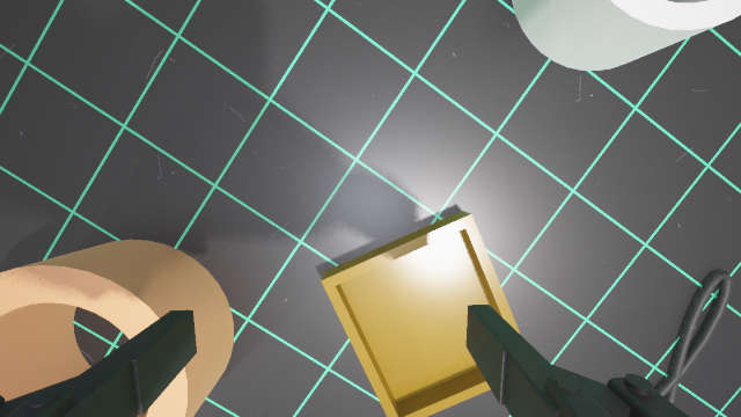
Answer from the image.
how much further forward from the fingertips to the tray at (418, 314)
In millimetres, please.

67

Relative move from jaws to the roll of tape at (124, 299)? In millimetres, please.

left: 88 / up: 1 / forward: 23

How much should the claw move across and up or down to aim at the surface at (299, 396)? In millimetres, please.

left: 28 / down: 84

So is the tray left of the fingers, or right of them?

right

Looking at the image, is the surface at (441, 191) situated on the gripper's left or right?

right

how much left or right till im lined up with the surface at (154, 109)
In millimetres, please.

left: 101

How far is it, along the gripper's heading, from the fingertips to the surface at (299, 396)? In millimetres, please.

69

